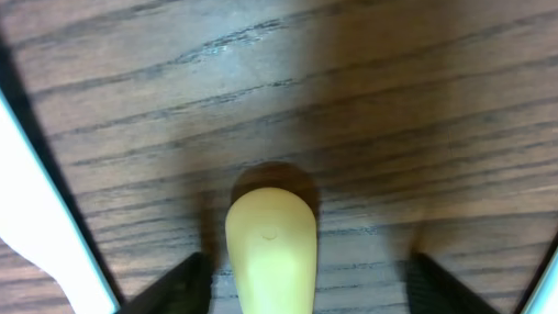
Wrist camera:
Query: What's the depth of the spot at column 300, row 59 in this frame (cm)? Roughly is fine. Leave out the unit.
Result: 8
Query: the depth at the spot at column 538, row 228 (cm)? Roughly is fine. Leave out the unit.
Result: 9
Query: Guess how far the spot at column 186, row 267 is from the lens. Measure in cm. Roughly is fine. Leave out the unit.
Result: 8
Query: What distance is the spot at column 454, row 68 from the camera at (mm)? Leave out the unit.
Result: 73
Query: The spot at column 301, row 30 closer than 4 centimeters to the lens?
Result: Nope
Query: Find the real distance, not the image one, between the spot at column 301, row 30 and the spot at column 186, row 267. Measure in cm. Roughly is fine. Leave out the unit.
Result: 6
